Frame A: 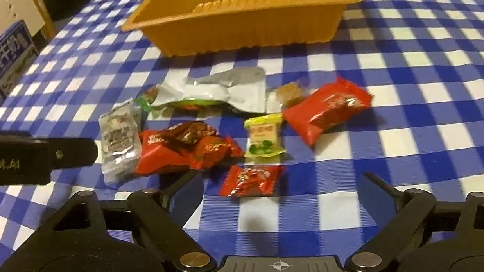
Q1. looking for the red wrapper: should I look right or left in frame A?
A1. Right.

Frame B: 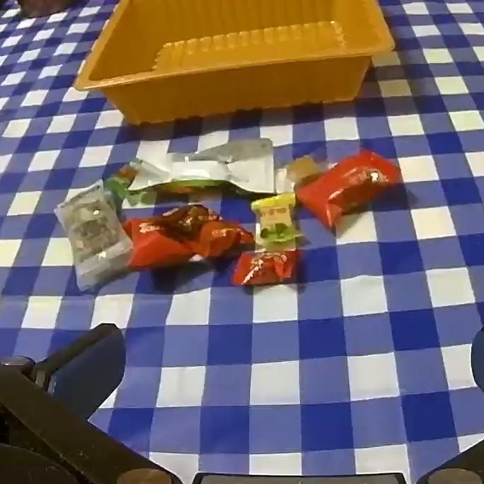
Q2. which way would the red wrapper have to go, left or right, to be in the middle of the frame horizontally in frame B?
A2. Left.

